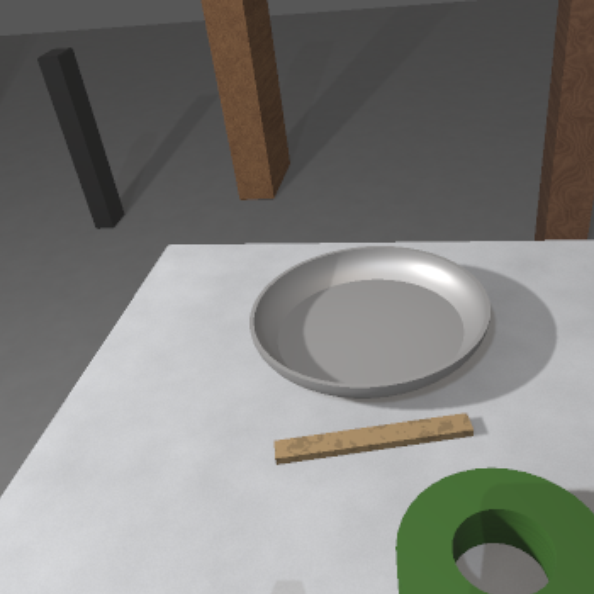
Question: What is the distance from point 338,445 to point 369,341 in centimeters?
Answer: 7

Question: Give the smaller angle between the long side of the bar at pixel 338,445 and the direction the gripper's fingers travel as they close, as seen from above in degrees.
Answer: 6

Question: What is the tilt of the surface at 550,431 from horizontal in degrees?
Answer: 0

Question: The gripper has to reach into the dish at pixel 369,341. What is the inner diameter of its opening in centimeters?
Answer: 11

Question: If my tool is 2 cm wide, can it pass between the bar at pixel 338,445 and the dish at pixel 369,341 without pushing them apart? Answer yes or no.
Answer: No

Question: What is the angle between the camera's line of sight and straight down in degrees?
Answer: 56

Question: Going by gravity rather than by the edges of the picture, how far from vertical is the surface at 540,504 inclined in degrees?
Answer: 90

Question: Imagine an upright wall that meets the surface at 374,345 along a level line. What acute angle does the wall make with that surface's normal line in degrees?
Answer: 0

